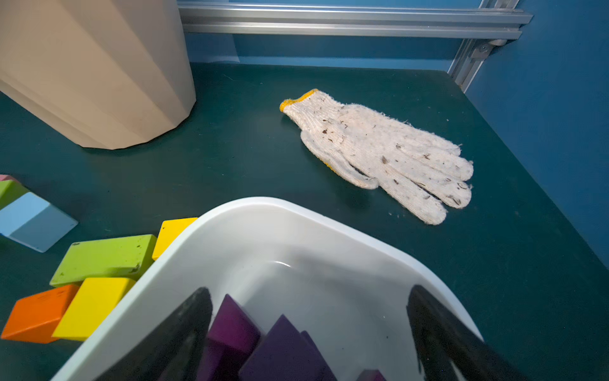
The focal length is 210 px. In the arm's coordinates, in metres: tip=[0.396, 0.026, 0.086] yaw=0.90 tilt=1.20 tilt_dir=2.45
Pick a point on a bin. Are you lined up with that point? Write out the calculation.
Bin: pixel (264, 211)
Where the gripper would land if lowered vertically: (302, 331)
Error right in the image ≈ -0.028 m
Error up in the image ≈ 0.054 m
Image right, in the arm's axes = (cos(yaw), sin(yaw)) = (cos(0.90), sin(0.90)) = (0.622, 0.783)
Image up, in the arm's axes = (-sin(yaw), cos(yaw)) = (-0.783, 0.622)
Move = error right × image right + error up × image up = -0.028 × (0.622, 0.783) + 0.054 × (-0.783, 0.622) = (-0.060, 0.012) m
Target = tip + move = (0.396, 0.026) + (-0.060, 0.012) = (0.336, 0.038) m
Distance to move = √((-0.060)² + 0.012²) = 0.061 m
Lined up (within 0.02 m)? 0.061 ≥ 0.02, so no
